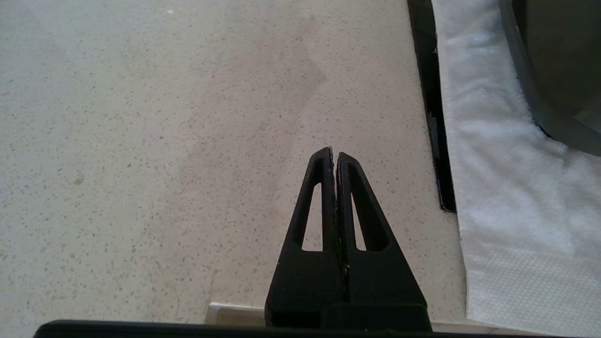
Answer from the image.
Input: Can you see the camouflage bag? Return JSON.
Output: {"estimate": false}
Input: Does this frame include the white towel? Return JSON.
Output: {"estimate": true}
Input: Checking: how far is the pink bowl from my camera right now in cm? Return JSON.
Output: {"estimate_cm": null}
